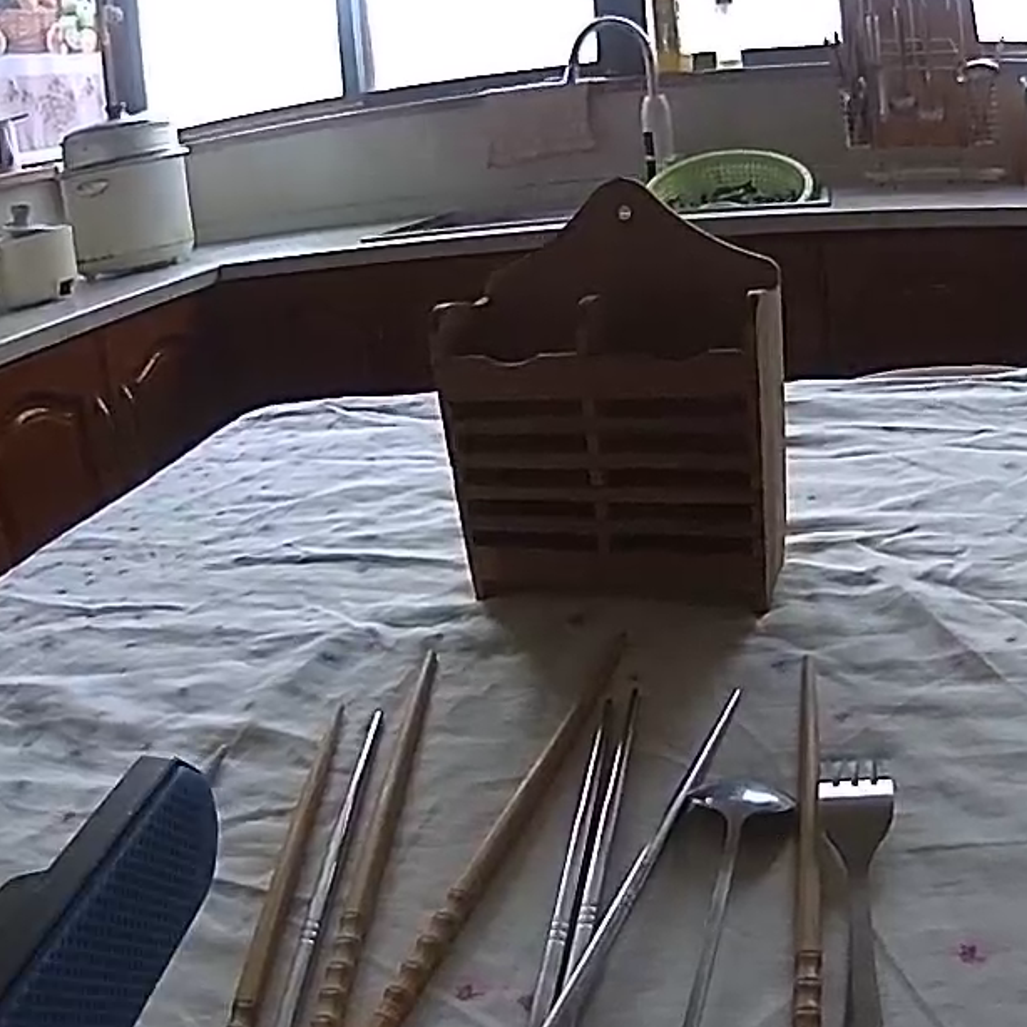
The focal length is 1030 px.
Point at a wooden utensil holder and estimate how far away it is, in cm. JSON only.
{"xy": [609, 383], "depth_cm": 43.4}
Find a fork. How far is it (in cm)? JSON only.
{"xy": [852, 807], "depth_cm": 29.3}
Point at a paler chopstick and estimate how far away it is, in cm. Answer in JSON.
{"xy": [646, 860], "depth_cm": 29.3}
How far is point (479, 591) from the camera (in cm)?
48.7
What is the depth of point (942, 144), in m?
1.82
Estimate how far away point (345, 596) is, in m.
0.49
